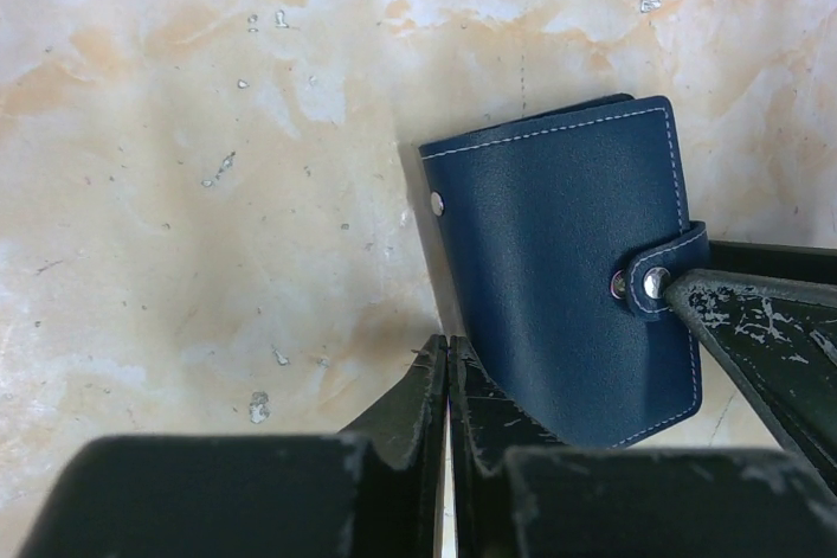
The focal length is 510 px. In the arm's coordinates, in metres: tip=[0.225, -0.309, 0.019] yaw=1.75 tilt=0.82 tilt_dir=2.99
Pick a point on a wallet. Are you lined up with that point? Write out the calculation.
Wallet: at (570, 232)
Where the gripper would land if it went straight down: (439, 344)
Gap right in the image ≈ 0.031 m
Gap up in the image ≈ 0.034 m
Image right, in the arm's axes = (cos(yaw), sin(yaw)) = (cos(1.75), sin(1.75)) = (-0.178, 0.984)
Image up, in the arm's axes = (-sin(yaw), cos(yaw)) = (-0.984, -0.178)
Move = gap right * image right + gap up * image up = 0.031 * (-0.178, 0.984) + 0.034 * (-0.984, -0.178) = (-0.039, 0.024) m
New position = tip + move = (0.225, -0.309) + (-0.039, 0.024) = (0.186, -0.285) m
Distance to move = sqrt((-0.039)^2 + 0.024^2) = 0.046 m
Lined up (within 0.02 m)? 0.046 >= 0.02, so no
